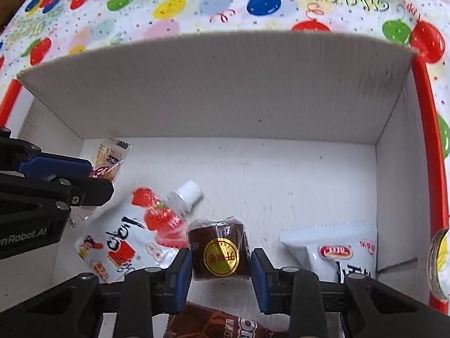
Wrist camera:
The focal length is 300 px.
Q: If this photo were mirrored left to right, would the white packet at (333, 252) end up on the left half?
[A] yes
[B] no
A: [A]
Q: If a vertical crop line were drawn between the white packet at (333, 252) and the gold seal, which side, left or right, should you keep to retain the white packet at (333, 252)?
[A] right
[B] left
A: [A]
